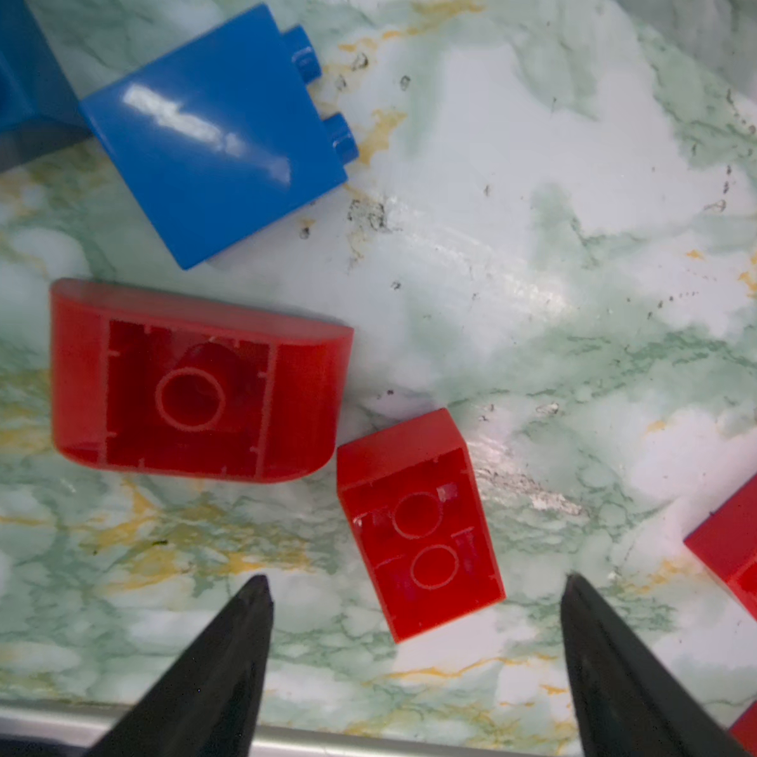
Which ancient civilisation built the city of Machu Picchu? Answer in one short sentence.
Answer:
Machu Picchu was built by the Inca.
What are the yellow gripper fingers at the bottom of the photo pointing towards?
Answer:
The gripper fingers are black, not yellow, and they point up towards the area with the toy bricks.
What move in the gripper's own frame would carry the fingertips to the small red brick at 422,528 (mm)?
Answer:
right by 4 mm / up by 1 mm / forward by 18 mm
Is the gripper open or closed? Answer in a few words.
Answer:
It is open.
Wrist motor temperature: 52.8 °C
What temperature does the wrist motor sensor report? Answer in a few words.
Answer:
52.8 °C
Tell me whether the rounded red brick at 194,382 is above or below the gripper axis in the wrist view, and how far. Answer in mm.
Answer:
up by 41 mm
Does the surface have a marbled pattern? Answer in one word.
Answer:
Yes
